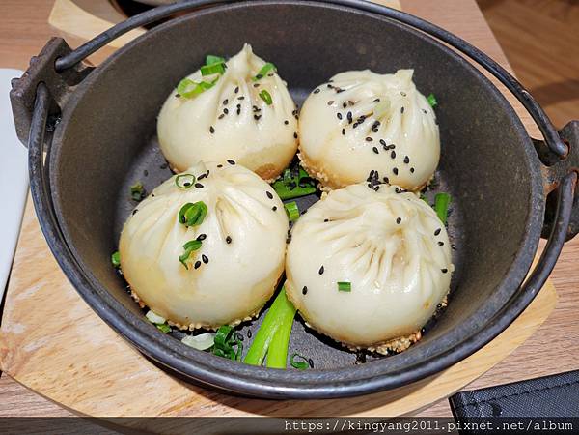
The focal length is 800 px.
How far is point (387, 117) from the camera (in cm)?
32.3
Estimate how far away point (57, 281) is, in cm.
31.0
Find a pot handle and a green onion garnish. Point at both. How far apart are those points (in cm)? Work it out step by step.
Pot handle: at (50, 83), depth ≈ 29.9 cm
Green onion garnish: at (271, 334), depth ≈ 29.9 cm
Gap across the image ≈ 12.5 cm
Depth gap = 29.9 − 29.9 = 0.0 cm
Straight-line distance = √(gap across the image² + depth gap²) = √(12.5² + 0.0²) = 12.5 cm
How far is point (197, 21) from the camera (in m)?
0.340
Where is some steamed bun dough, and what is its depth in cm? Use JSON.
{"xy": [219, 256], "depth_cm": 28.3}
